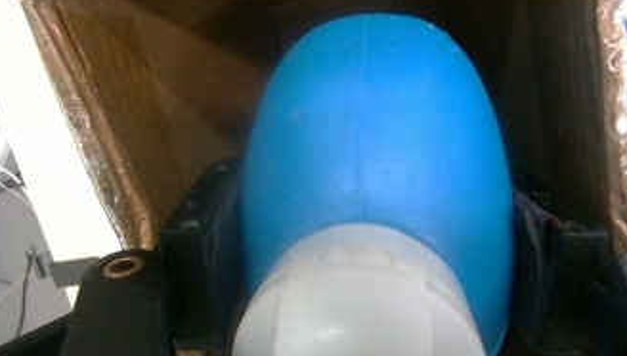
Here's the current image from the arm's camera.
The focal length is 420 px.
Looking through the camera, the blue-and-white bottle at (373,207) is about 3 inches away.
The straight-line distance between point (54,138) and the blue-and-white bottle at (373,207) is 12 inches.
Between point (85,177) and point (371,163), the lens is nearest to point (371,163).
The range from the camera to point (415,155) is 3 inches.
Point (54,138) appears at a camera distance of 12 inches.
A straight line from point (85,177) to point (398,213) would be 11 inches long.
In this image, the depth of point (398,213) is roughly 3 inches.
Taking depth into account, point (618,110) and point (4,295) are 60 inches apart.
